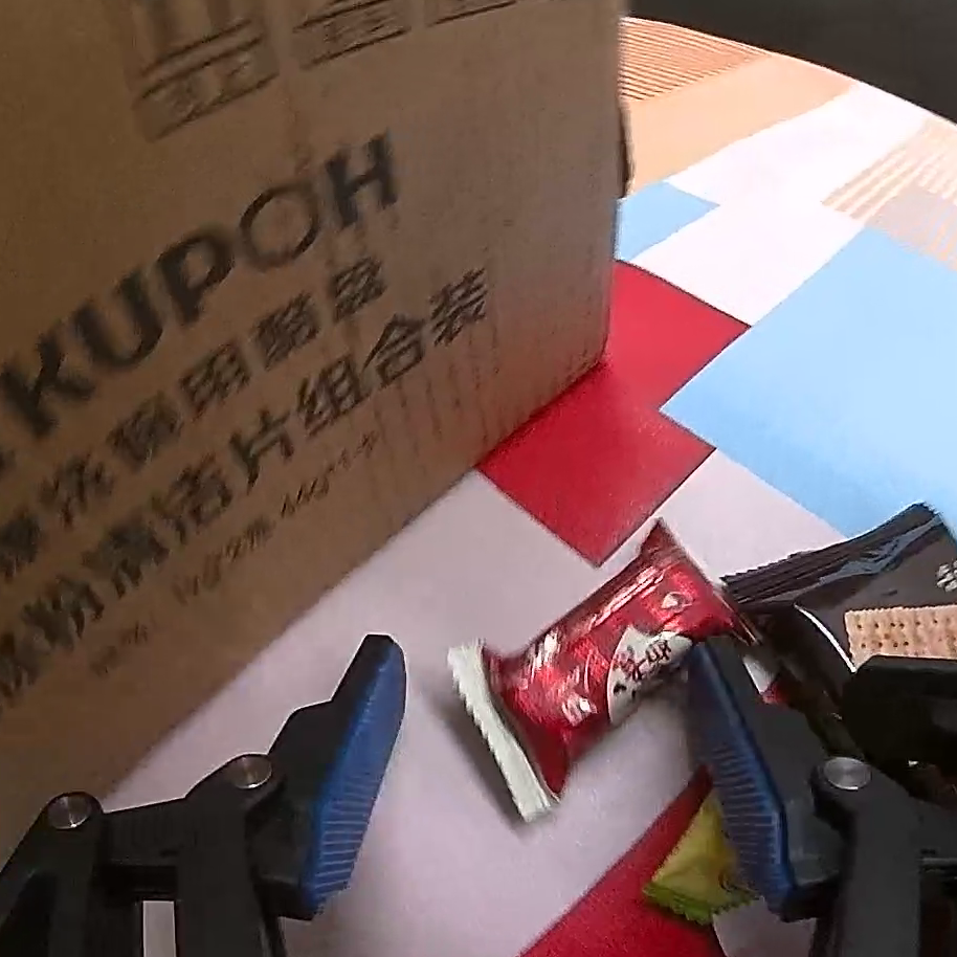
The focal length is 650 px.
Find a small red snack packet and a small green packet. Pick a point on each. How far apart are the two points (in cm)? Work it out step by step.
Small red snack packet: at (539, 703), depth ≈ 11.5 cm
Small green packet: at (696, 883), depth ≈ 9.8 cm
Offset across the image ≈ 4.2 cm
Depth offset = 11.5 - 9.8 = 1.7 cm
Straight-line distance = √(offset across the image² + depth offset²) = √(4.2² + 1.7²) = 4.5 cm
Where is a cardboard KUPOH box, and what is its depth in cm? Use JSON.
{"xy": [167, 202], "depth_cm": 6.3}
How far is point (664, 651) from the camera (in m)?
0.118
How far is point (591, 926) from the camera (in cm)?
10.2
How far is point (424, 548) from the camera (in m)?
0.152
